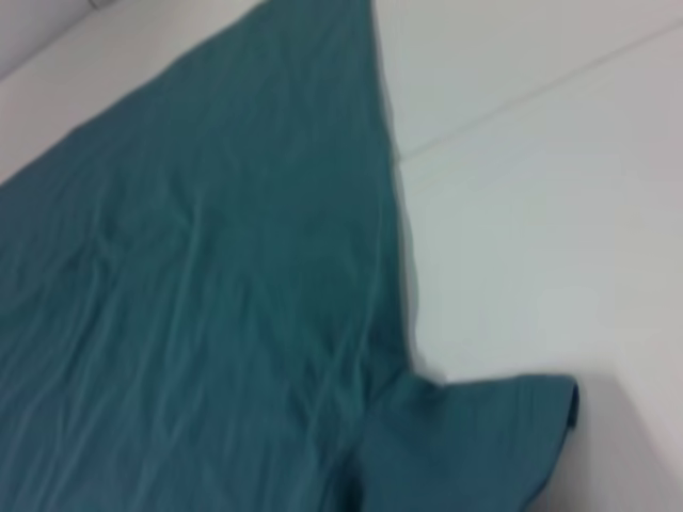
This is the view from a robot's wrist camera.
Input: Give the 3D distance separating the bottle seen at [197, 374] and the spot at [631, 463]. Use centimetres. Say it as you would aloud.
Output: no bottle in this image
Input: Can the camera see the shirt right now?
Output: yes
